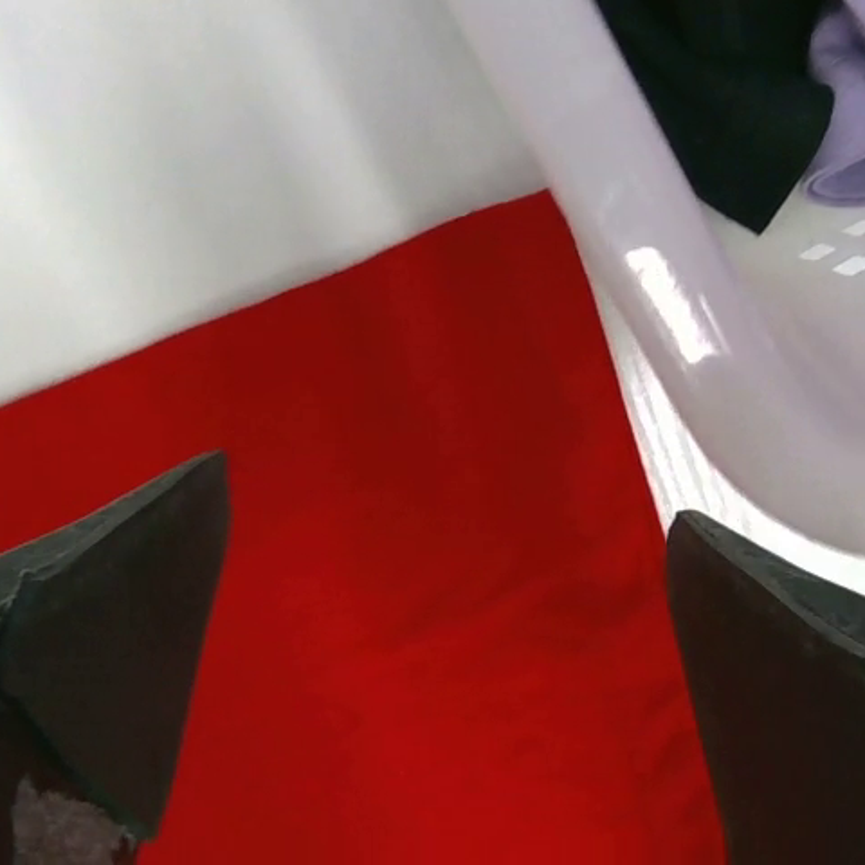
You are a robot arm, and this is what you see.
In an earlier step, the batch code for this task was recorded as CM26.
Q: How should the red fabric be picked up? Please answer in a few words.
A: Pinch it gently by an edge.
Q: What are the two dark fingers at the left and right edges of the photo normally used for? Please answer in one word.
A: Grasping
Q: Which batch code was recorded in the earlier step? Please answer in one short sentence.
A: The recorded batch code was CM26.
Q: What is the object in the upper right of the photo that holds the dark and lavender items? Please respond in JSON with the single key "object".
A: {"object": "white plastic basket"}
Q: Tell the distance of the fingers tips to the point at pixel (x=444, y=595). Answer in centimetres.
A: ~7.1 cm.
